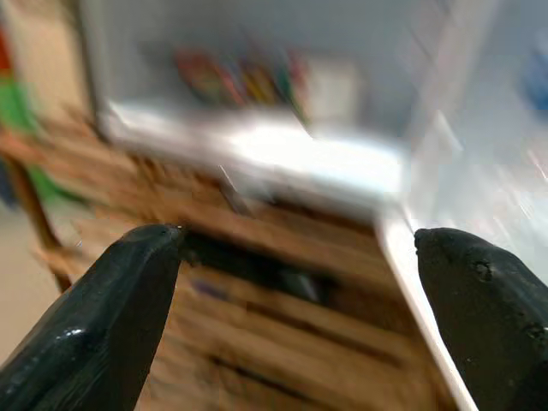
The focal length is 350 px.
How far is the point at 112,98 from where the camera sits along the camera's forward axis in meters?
0.399

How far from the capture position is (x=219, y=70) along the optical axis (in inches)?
16.44

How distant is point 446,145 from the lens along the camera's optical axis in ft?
0.914

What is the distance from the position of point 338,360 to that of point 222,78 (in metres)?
0.381

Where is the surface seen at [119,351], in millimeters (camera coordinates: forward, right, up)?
(62, -28, -27)

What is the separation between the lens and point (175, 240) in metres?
0.092

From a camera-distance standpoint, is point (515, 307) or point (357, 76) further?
point (357, 76)

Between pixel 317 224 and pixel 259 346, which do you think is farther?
pixel 259 346

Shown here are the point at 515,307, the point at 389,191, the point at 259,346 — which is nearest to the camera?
the point at 515,307

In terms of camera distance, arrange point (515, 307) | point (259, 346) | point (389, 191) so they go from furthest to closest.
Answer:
point (259, 346) > point (389, 191) > point (515, 307)

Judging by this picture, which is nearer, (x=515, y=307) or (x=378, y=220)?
(x=515, y=307)

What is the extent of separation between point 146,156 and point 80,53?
125 mm

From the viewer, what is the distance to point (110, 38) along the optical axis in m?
0.374

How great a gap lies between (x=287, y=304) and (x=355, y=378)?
123mm

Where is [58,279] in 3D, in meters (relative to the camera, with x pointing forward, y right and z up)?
(0.540, -0.337, -0.123)

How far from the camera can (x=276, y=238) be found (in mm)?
327

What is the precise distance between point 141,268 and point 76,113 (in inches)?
16.36

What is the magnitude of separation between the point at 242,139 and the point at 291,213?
10.1 cm

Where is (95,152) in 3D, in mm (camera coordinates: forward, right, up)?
(406, -210, 58)

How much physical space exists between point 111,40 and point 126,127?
94 mm

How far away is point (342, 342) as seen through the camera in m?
0.448

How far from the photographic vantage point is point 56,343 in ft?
0.179

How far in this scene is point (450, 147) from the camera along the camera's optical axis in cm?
27.1
